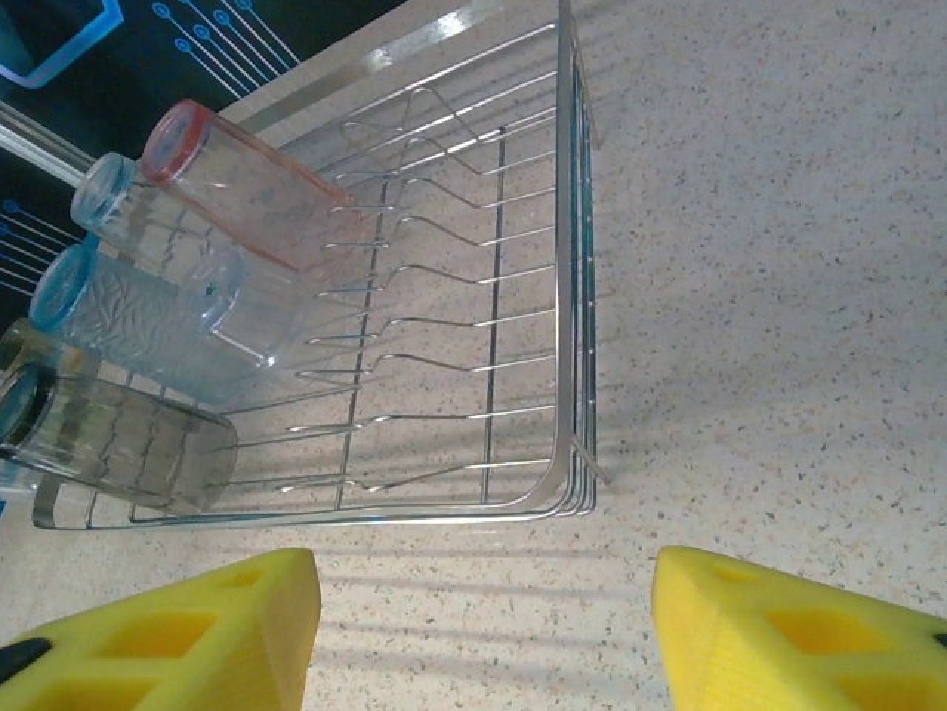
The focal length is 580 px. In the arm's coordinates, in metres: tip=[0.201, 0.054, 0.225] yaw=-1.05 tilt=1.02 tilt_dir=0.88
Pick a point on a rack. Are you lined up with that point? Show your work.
Rack: at (432, 400)
Spot straight below the gripper: (724, 620)
Gap right in the image ≈ -0.162 m
Gap up in the image ≈ 0.143 m
Image right, in the arm's axes = (cos(yaw), sin(yaw)) = (cos(-1.05), sin(-1.05)) = (0.498, -0.867)
Image up, in the arm's axes = (-sin(yaw), cos(yaw)) = (0.867, 0.498)
Move = gap right × image right + gap up × image up = -0.162 × (0.498, -0.867) + 0.143 × (0.867, 0.498) = (0.043, 0.212) m
New position = tip + move = (0.201, 0.054) + (0.043, 0.212) = (0.244, 0.266) m
Length of the move = √(0.043² + 0.212²) = 0.216 m
Lined up (within 0.02 m)? 0.216 ≥ 0.02, so no
